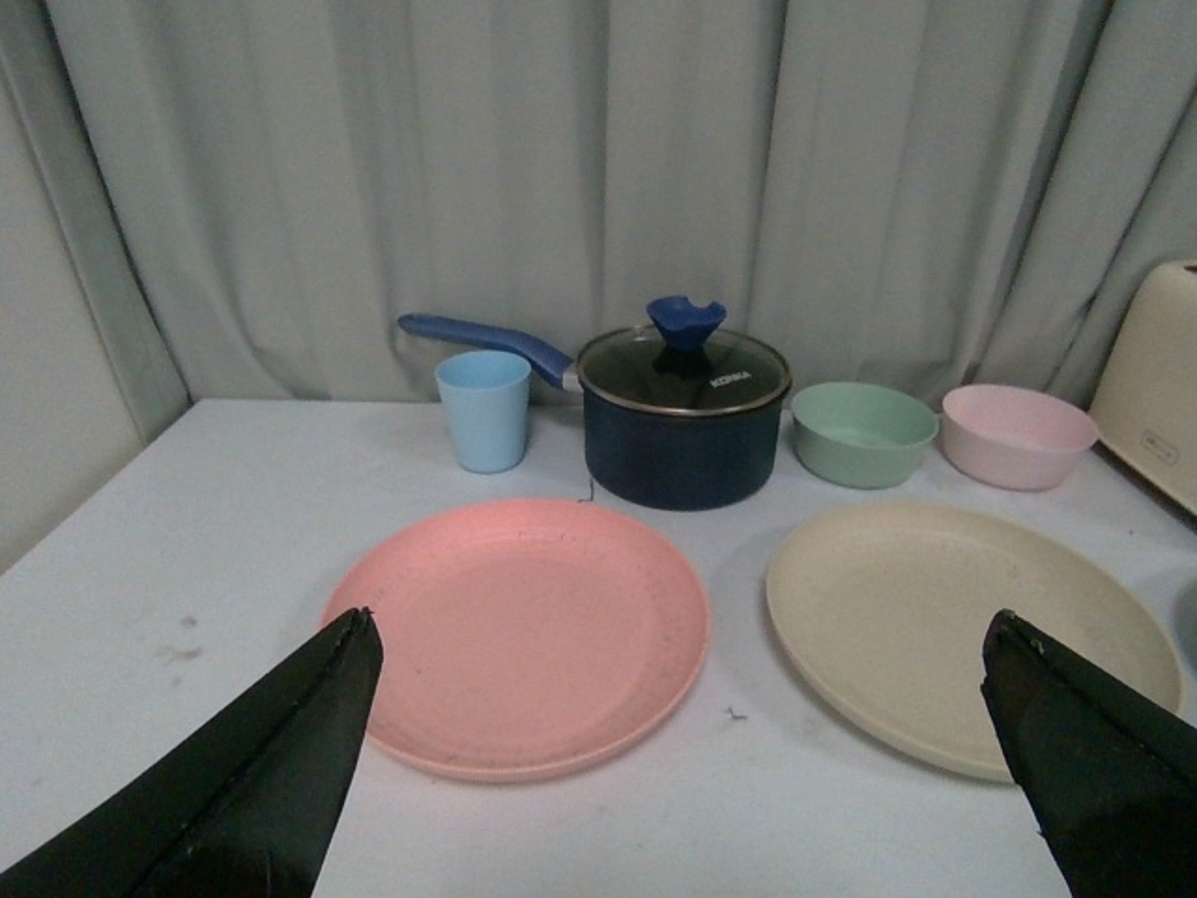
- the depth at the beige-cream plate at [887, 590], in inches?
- The beige-cream plate at [887, 590] sits about 19.1 inches away.
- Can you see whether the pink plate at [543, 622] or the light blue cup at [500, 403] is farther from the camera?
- The light blue cup is farther.
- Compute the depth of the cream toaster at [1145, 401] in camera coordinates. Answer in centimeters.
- It's roughly 60.5 centimeters from the lens.
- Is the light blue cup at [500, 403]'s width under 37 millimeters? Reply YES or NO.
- NO
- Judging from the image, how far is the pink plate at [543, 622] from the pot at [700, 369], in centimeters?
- Close to 23.0 centimeters.
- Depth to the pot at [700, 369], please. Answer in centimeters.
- The camera is 57.4 centimeters from the pot at [700, 369].
